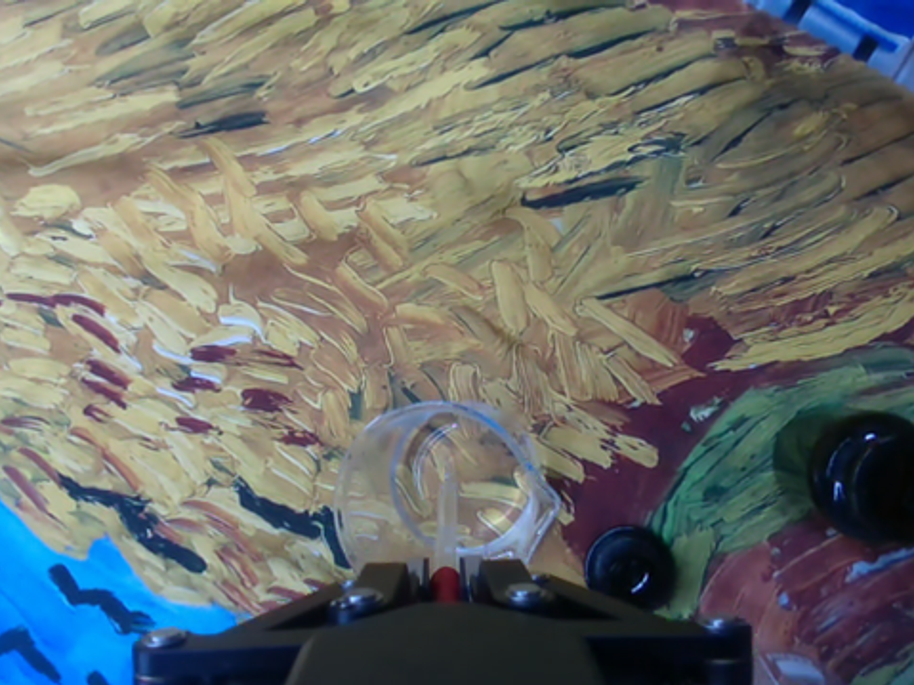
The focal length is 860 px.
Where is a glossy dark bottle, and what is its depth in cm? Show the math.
Location: (861, 460)
Opposite edges: (869, 413), (869, 540)
Apparent span = 540 - 413 = 127 px
Physical span ~ 5.3 cm
Distance from the camera = focal length * physical span / apparent span = 860 * 5.3 / 127 = 35.9 cm
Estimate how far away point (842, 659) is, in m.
0.428
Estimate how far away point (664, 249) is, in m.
0.446
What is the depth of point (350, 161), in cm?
46.7
